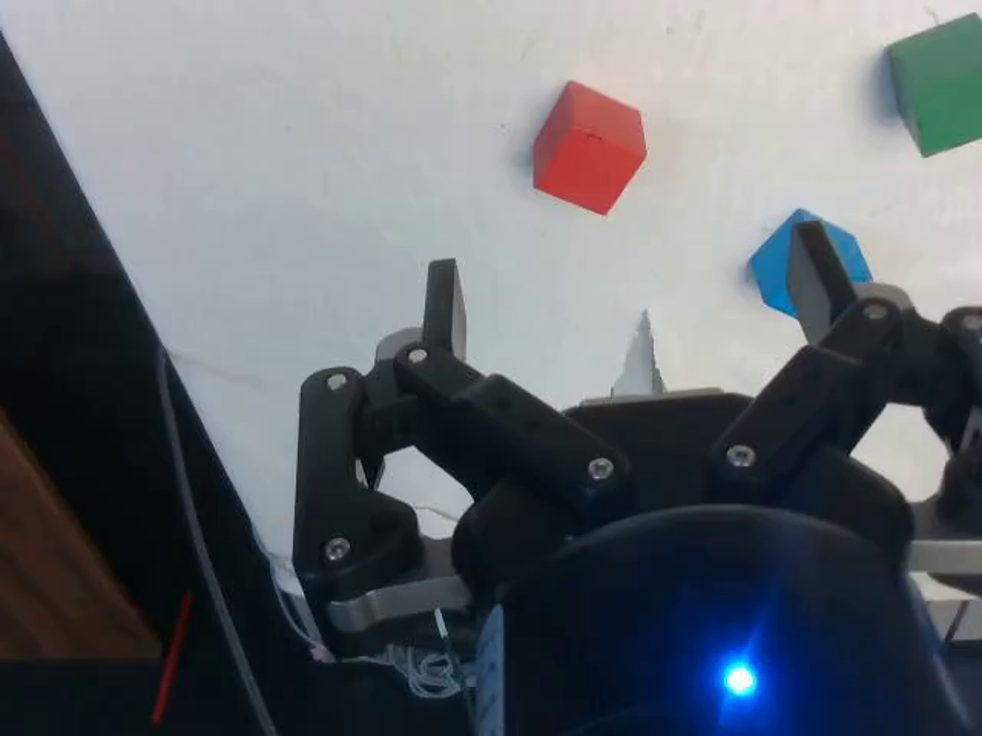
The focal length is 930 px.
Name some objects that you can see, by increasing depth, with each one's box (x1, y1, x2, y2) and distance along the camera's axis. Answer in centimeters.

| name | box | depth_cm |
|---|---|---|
| green cube | [888, 14, 982, 156] | 50.7 |
| red cube | [534, 81, 646, 215] | 53.3 |
| blue block | [750, 209, 872, 316] | 63.2 |
| brown wooden board | [0, 412, 160, 659] | 106.8 |
| white cable | [252, 526, 476, 699] | 110.7 |

